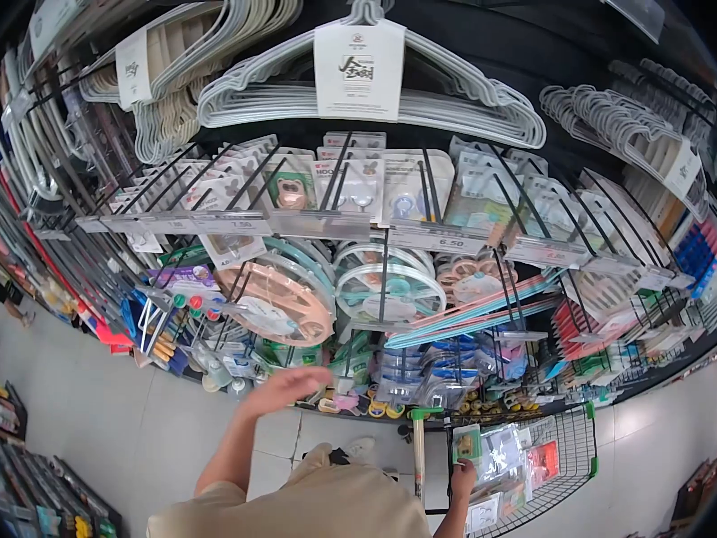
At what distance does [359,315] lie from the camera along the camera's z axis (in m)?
0.829

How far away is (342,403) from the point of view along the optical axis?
1171 millimetres

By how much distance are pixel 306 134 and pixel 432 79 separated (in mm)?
307

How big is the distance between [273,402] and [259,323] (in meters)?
0.388

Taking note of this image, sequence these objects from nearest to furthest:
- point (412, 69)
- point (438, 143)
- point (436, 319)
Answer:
point (412, 69)
point (438, 143)
point (436, 319)

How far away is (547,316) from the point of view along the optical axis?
1.018 metres

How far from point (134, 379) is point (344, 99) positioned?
92.13 inches

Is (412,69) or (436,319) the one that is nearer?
(412,69)

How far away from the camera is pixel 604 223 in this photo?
1.208ft

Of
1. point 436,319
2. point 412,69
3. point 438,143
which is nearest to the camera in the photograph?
point 412,69

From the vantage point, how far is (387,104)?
10.14 inches

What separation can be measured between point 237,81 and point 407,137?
0.407 metres

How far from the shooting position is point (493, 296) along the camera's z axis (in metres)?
0.716

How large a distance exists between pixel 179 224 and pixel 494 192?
1.623ft

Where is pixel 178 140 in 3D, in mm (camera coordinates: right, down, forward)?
(-310, -226, 363)

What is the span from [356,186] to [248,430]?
456mm

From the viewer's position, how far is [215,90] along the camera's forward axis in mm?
254

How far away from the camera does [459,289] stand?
0.734 metres

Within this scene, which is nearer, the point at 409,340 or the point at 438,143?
the point at 438,143

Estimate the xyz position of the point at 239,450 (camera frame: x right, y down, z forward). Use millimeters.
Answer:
(-200, 307, 359)

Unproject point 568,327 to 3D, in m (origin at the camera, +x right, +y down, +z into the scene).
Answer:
(0.677, 0.180, 0.679)

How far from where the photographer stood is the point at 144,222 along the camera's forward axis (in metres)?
0.290
